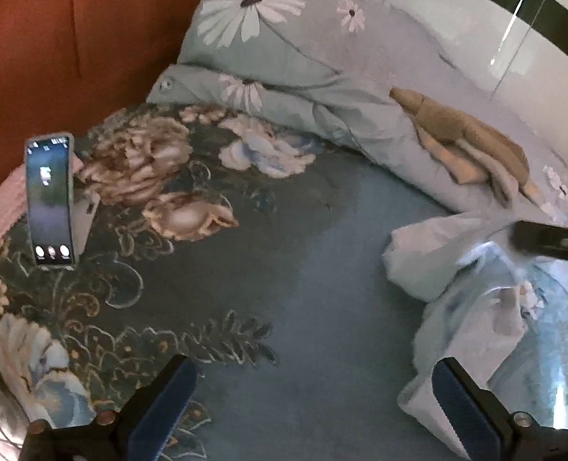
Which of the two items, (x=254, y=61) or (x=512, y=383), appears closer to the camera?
(x=512, y=383)

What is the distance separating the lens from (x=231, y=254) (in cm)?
33.2

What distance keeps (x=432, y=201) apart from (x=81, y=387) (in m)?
0.565

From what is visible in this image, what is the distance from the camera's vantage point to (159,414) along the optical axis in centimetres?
7.0

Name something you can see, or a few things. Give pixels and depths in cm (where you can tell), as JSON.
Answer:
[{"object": "teal floral bedspread", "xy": [289, 281], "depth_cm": 31.7}, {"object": "reddish wooden headboard", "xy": [52, 40]}, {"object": "lit screen", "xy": [49, 202]}, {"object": "light blue daisy-print duvet", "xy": [307, 63], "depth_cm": 44.7}]

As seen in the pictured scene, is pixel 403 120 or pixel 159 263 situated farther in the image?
pixel 403 120

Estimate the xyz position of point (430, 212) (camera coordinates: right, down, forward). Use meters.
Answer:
(0.241, -0.035, 0.424)

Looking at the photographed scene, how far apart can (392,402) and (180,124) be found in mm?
541

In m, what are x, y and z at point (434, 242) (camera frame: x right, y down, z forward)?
(0.213, 0.013, 0.364)

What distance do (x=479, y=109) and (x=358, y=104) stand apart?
0.710m

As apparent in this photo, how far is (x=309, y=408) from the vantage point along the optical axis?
0.230m

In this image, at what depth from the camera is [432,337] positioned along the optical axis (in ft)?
0.824

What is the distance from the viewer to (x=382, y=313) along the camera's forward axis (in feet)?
1.000

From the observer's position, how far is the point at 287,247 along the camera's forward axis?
0.348 m

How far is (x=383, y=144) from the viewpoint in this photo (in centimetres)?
43.4

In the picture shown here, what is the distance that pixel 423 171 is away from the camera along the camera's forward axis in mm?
427

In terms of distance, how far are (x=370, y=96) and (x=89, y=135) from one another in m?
0.531
